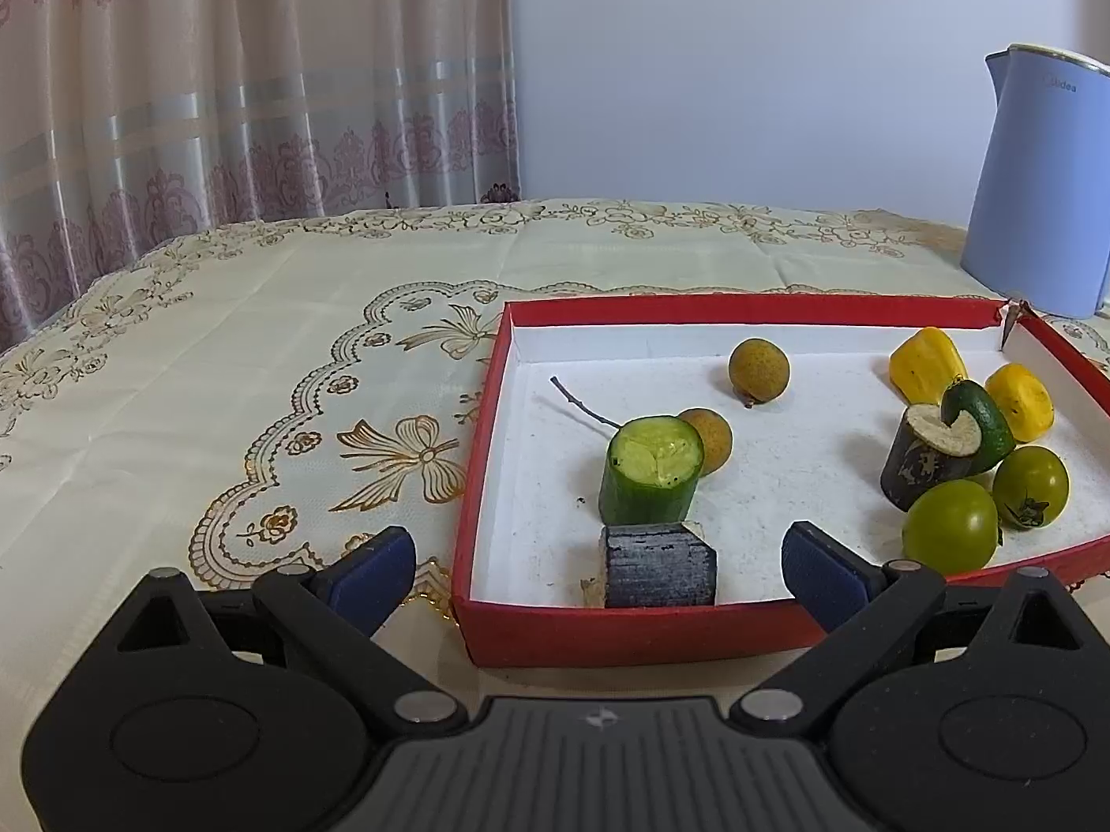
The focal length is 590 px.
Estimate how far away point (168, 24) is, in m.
0.526
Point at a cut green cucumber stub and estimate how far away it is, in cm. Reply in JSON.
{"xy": [654, 455], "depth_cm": 19.0}
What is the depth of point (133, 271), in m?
0.477
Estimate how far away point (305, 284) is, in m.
0.412
